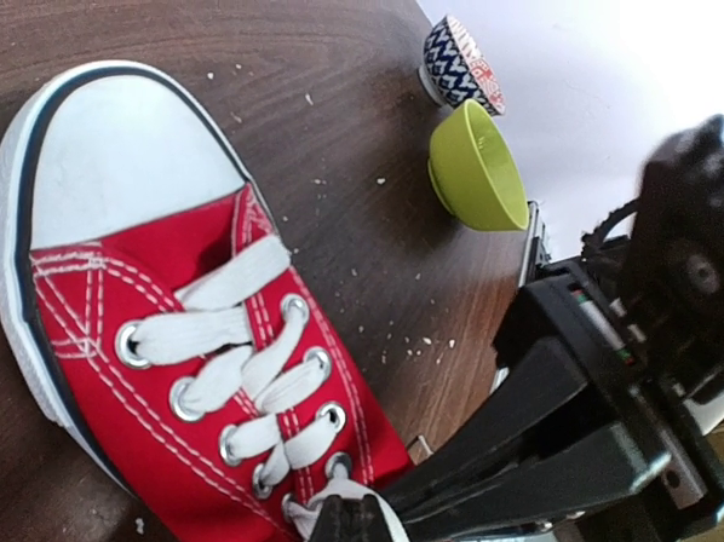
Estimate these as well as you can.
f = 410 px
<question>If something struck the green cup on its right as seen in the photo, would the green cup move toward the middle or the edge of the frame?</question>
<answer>the middle</answer>
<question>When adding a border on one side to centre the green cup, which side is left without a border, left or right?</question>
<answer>left</answer>
